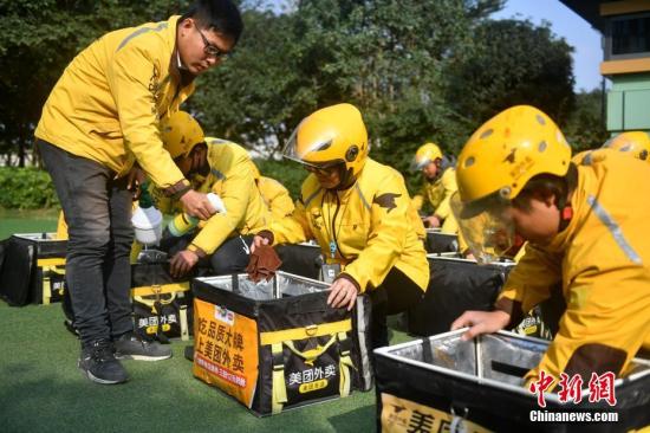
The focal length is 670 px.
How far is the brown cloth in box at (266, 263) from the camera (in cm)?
366.2
